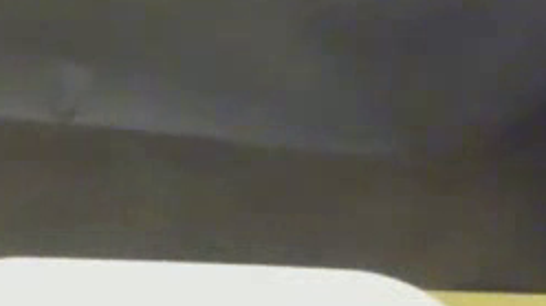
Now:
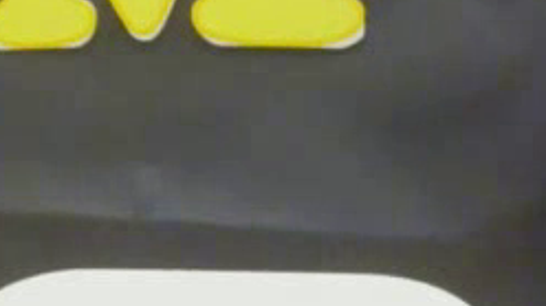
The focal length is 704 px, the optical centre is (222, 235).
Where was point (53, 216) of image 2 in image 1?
out of view
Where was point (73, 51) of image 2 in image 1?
out of view
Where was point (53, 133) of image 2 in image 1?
out of view
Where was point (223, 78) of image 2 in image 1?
out of view
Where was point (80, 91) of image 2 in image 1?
out of view
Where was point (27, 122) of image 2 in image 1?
out of view
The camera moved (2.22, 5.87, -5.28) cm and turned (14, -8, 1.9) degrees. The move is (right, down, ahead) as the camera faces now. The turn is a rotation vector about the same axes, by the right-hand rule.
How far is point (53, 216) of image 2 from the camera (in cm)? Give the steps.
In image 1: out of view, so can't triangulate
Depth by eye ≈ 66.7 cm
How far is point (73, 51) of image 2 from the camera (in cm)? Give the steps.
In image 1: out of view, so can't triangulate
Depth by eye ≈ 60.5 cm
